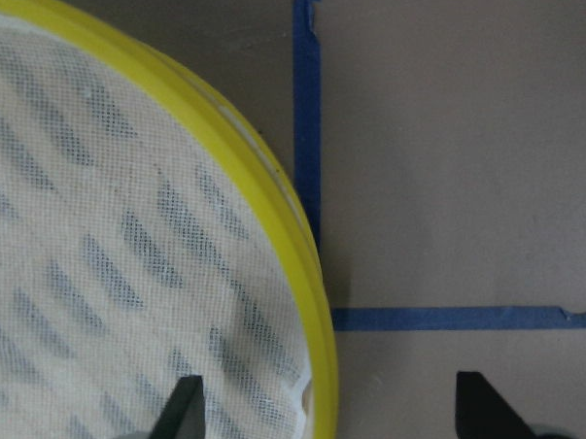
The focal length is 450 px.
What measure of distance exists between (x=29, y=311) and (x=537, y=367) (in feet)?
0.644

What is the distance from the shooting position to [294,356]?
5.97 inches

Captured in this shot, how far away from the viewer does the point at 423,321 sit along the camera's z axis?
18.1 centimetres

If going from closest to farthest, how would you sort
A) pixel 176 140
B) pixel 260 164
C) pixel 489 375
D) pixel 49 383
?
pixel 260 164, pixel 176 140, pixel 49 383, pixel 489 375

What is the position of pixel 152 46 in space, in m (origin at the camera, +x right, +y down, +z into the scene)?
(-0.050, -0.061, 0.160)

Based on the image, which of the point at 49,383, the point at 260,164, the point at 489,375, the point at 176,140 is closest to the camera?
the point at 260,164

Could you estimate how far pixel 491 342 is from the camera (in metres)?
0.184

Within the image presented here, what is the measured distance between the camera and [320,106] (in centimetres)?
16.4

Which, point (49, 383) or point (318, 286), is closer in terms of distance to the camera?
point (318, 286)

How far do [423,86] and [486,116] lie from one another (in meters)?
0.026

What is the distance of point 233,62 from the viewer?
0.161 metres

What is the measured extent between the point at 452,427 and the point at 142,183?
0.526 feet

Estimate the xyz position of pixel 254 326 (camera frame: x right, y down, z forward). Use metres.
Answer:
(-0.013, 0.036, 0.152)

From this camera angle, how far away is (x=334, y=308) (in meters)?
0.179

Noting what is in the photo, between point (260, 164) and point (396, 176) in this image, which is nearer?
point (260, 164)

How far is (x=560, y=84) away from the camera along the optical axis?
0.164m

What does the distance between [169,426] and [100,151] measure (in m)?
0.084

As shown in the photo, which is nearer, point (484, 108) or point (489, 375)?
point (484, 108)

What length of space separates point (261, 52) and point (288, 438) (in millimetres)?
137

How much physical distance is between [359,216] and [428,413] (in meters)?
0.091

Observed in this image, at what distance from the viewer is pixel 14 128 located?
0.139m

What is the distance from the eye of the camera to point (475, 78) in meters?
0.163

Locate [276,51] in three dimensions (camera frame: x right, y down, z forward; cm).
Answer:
(-0.6, -5.9, 16.1)
